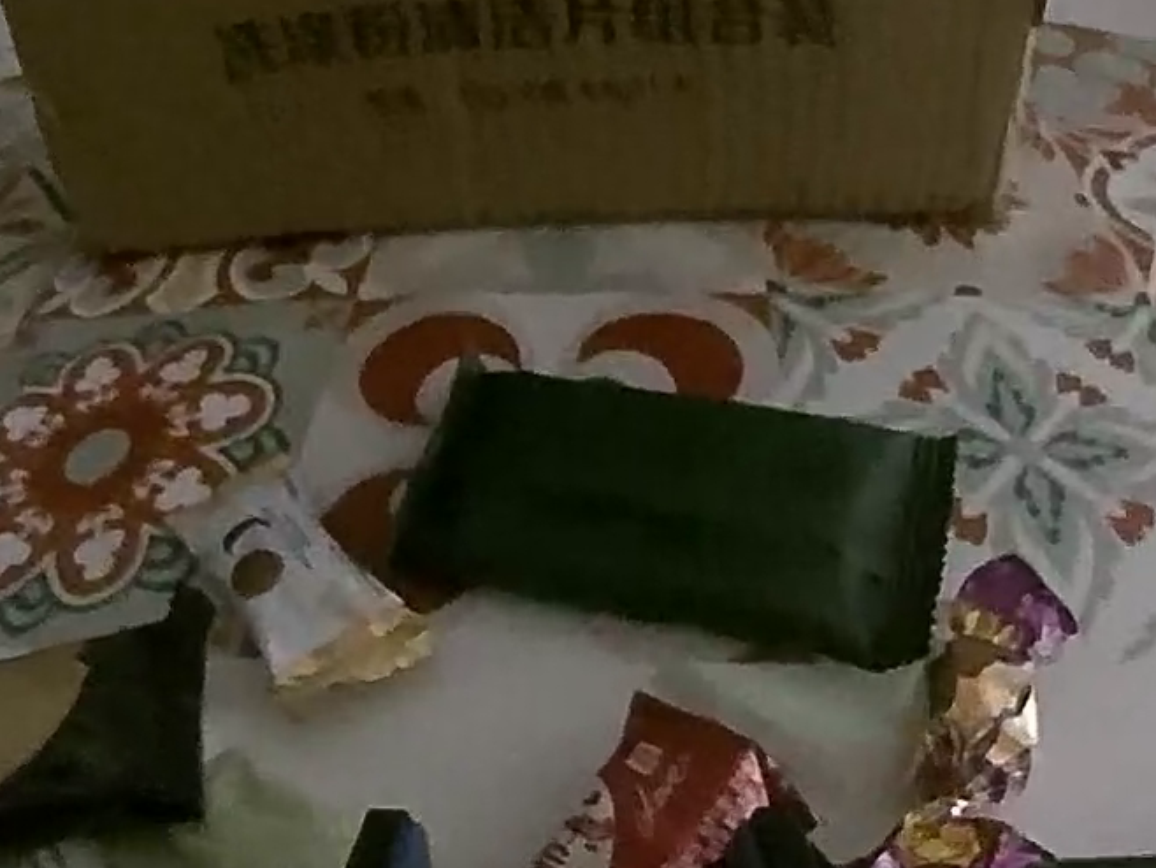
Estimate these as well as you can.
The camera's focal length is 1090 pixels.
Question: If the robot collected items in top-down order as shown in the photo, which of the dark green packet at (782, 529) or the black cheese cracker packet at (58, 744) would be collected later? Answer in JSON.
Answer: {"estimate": "the black cheese cracker packet"}

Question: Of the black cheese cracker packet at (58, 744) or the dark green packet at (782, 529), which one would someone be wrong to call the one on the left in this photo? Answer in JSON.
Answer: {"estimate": "the dark green packet"}

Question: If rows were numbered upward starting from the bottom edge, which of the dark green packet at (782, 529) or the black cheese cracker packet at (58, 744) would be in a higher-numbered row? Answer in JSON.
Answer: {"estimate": "the dark green packet"}

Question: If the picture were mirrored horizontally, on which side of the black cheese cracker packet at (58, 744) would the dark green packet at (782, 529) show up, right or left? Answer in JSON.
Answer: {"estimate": "left"}

